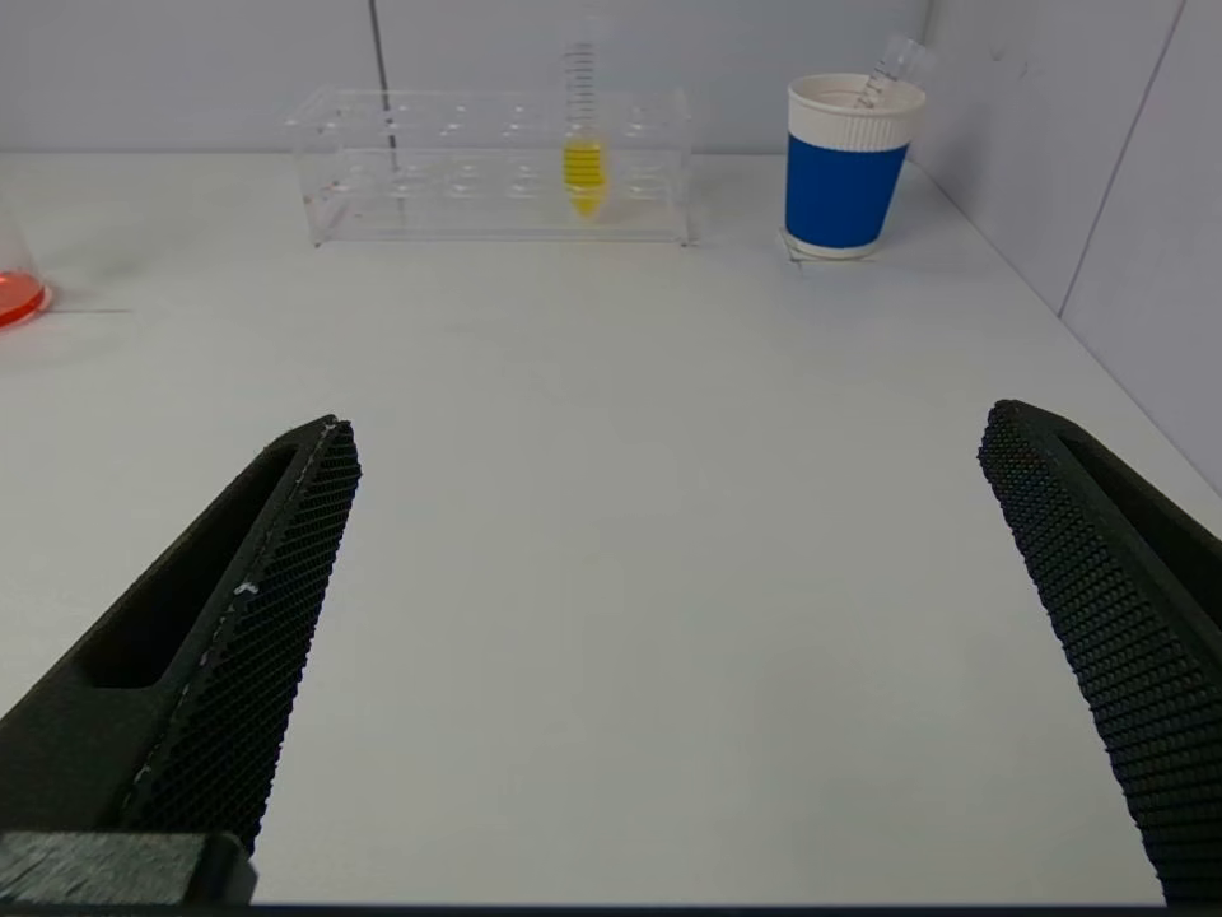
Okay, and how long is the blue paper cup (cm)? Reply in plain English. Roughly 10.9 centimeters.
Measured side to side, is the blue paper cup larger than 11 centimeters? No.
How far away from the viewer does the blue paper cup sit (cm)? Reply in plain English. Depth: 45.4 centimeters.
